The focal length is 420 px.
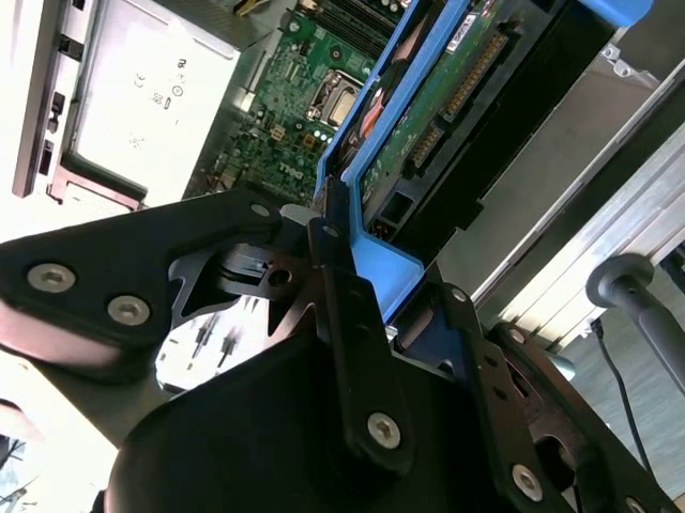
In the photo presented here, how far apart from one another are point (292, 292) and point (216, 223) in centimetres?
2.7

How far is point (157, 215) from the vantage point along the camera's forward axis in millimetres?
89

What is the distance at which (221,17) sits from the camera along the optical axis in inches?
12.03

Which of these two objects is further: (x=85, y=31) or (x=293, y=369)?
(x=85, y=31)

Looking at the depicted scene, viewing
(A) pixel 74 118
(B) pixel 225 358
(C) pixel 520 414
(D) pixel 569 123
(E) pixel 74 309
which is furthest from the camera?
(B) pixel 225 358

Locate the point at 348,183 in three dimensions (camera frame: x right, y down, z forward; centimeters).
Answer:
(0.3, -2.6, 15.8)

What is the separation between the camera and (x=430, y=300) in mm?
126

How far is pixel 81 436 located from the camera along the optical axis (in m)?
0.06

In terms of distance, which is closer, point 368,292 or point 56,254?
point 56,254

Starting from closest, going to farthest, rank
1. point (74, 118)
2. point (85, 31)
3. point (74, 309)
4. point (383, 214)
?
point (74, 309), point (383, 214), point (85, 31), point (74, 118)

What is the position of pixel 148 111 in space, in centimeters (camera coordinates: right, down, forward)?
(-12.4, -9.2, 27.0)

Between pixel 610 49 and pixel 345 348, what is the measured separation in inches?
11.12

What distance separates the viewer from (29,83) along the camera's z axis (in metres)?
0.25

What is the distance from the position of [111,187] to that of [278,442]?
0.936 feet

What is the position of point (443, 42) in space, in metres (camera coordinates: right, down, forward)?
(0.031, -0.065, 0.129)

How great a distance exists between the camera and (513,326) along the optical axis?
4.79 inches

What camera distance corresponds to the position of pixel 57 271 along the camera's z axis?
0.07 m

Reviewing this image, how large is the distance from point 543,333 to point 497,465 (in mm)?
582

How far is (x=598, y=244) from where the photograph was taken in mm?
512

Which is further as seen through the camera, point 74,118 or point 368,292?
point 74,118

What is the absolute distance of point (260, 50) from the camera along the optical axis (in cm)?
38.5

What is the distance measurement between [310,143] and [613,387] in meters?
2.06

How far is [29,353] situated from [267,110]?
0.38 m
